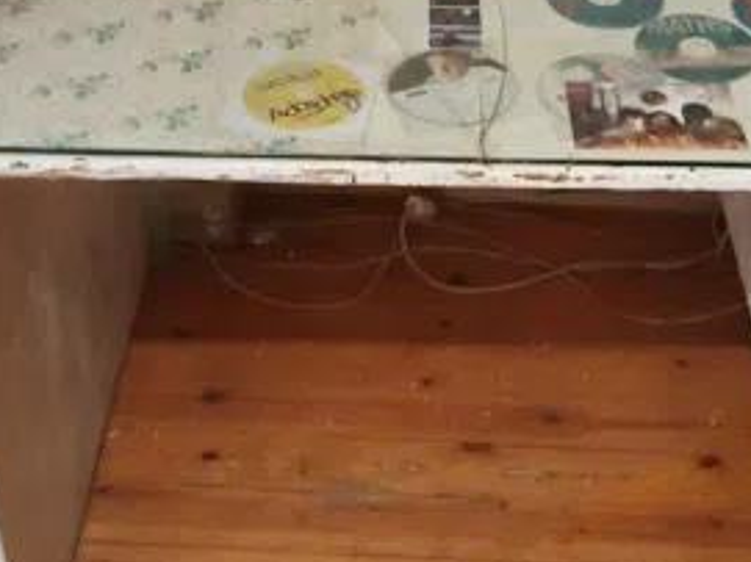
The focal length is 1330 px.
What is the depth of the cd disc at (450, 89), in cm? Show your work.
Opposite edges: (386, 80), (515, 94)
Real size ≈ 11.7 cm
Size in the image = √((515 - 386)² + (94 - 80)²) = 130 px
Depth = focal length × real size / size in the image = 1330 × 11.7 / 130 = 119.7 cm
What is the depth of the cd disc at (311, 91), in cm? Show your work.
Opposite edges: (240, 95), (366, 95)
Real size ≈ 11.2 cm
Size in the image = 366 - 240 = 126 px
Depth = focal length × real size / size in the image = 1330 × 11.2 / 126 = 118.2 cm
